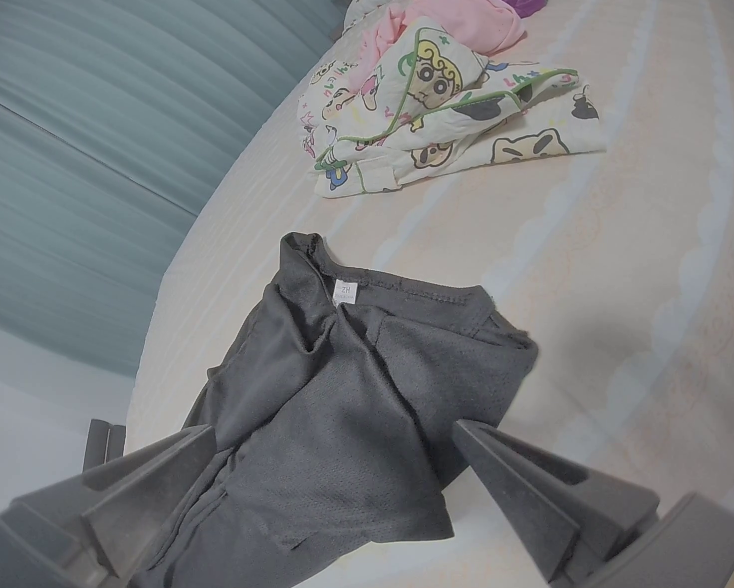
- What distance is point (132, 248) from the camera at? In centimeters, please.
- Roughly 118.3 centimeters from the viewpoint.
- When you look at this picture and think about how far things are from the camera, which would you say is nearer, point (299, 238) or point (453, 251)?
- Point (453, 251) is in front.
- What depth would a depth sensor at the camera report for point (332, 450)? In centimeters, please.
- Roughly 12.4 centimeters.
